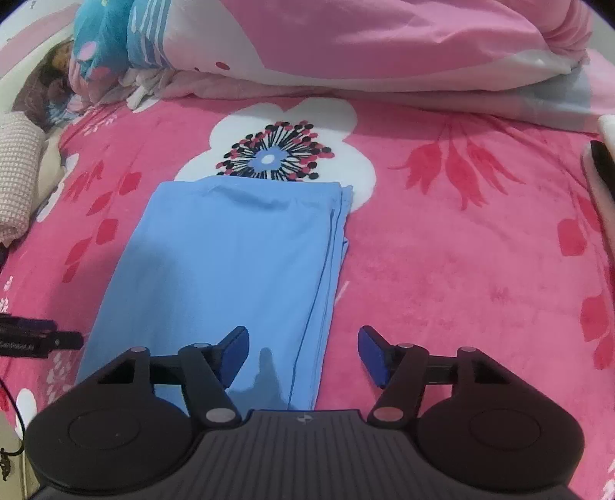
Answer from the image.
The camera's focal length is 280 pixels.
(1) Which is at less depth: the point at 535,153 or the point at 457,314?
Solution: the point at 457,314
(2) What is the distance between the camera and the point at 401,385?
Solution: 0.066 m
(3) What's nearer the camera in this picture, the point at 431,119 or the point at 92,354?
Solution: the point at 92,354
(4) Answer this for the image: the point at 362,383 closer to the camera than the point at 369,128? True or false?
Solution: true
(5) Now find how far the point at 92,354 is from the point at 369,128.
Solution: 0.390 m
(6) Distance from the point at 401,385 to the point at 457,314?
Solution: 0.145 m
